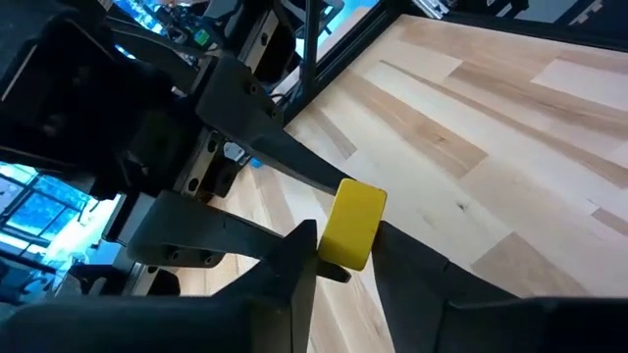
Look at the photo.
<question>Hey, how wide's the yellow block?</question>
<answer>1.5 centimeters</answer>
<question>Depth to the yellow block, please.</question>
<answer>9.8 centimeters</answer>
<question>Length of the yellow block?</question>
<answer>2.6 centimeters</answer>
